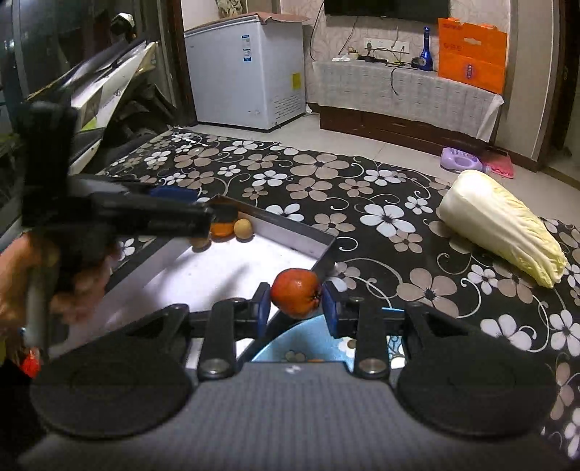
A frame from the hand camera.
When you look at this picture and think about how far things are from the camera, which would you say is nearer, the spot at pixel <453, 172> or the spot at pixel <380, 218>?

the spot at pixel <380, 218>

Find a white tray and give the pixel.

<290, 232>

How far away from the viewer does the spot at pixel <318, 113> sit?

87.0 in

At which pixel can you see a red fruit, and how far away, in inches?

<296, 292>, 5.3 in

